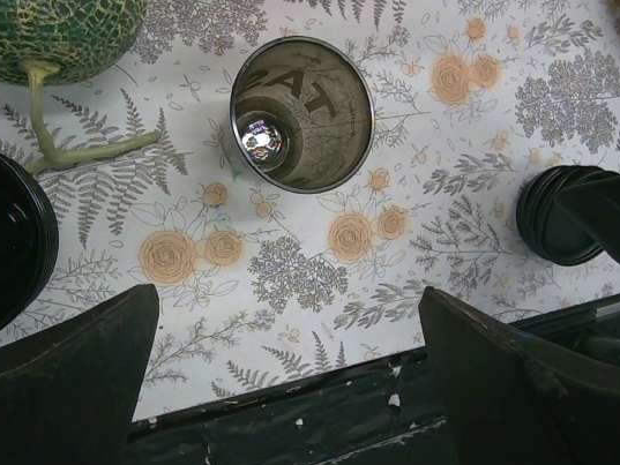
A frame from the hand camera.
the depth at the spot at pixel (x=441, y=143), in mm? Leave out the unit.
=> 410
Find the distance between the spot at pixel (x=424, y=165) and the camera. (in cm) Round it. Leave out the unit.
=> 40
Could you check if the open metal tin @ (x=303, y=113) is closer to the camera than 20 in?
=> yes
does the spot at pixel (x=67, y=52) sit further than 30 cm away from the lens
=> no
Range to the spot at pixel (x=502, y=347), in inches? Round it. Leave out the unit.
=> 4
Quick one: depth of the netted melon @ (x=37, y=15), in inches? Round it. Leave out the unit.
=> 8
